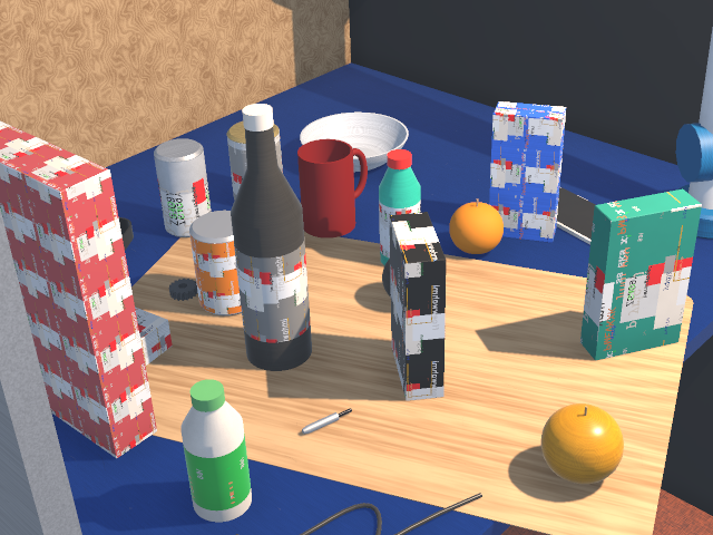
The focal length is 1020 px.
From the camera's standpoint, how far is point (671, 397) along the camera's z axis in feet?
3.576

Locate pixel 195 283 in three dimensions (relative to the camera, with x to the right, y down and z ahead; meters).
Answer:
(-0.203, 0.020, 1.285)

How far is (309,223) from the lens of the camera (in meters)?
1.390

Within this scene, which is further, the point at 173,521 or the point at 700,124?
the point at 700,124

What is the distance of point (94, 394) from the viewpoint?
1.003m

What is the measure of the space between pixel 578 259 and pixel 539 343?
19.6cm

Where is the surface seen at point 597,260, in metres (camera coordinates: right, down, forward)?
(0.257, -0.008, 1.094)

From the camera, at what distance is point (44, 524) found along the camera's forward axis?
517mm

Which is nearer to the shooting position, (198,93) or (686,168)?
(686,168)

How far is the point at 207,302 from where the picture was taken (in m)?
1.236

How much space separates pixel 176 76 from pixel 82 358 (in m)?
0.763

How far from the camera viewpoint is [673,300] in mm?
1132

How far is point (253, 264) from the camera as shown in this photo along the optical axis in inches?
42.35

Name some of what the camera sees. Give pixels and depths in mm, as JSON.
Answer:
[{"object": "mug", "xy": [329, 186], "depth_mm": 1348}, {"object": "box", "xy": [527, 168], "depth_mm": 1315}, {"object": "bowl", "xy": [360, 135], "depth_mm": 1628}]

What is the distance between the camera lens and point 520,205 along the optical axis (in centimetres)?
134.6

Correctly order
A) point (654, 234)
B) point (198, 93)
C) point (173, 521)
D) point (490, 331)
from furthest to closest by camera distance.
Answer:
point (198, 93) → point (490, 331) → point (654, 234) → point (173, 521)

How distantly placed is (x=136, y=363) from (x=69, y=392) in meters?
0.088

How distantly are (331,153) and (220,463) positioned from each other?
1.932 ft
